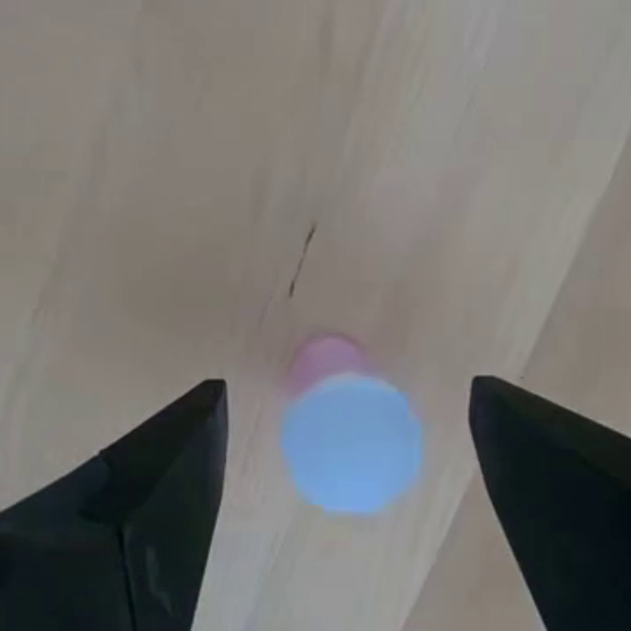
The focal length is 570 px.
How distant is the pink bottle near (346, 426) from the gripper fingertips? approximately 0.5 cm
